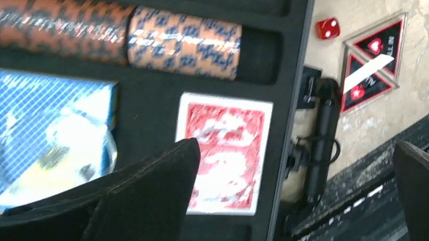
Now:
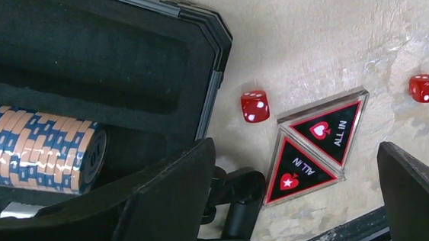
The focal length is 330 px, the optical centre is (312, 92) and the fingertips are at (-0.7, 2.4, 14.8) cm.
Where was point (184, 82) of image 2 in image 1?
out of view
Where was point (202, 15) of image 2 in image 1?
out of view
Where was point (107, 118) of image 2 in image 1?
[246, 21]
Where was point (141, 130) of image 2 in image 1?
[265, 30]
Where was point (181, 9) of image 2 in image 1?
out of view
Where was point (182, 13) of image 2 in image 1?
out of view
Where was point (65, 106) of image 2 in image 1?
[220, 13]
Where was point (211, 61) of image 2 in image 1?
out of view
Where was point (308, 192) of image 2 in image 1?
[372, 102]
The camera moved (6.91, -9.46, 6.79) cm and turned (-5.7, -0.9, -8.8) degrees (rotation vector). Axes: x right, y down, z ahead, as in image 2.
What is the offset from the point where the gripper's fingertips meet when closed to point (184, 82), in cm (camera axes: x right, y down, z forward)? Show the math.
Match in image 1: out of view, so can't triangulate
Depth by eye ≈ 16.9 cm
Right of the camera = (x − centre x) × depth / focal length = (184 − 312) × 16.9 / 330 = -6.6 cm
Down from the camera = (y − centre y) × depth / focal length = (82 − 92) × 16.9 / 330 = -0.5 cm
Offset = (right, down, depth) − fingertips = (-6.6, -0.5, 16.9) − (-0.7, 2.4, 14.8) = (-5.9, -2.9, 2.1) cm
Would closing now pinch that exact spot? no
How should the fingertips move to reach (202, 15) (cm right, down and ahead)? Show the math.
Match in image 1: out of view, so can't triangulate
Depth by eye ≈ 16.0 cm
Right of the camera = (x − centre x) × depth / focal length = (202 − 312) × 16.0 / 330 = -5.3 cm
Down from the camera = (y − centre y) × depth / focal length = (15 − 92) × 16.0 / 330 = -3.7 cm
Offset = (right, down, depth) − fingertips = (-5.3, -3.7, 16.0) − (-0.7, 2.4, 14.8) = (-4.6, -6.1, 1.2) cm
Would closing now pinch that exact spot? no
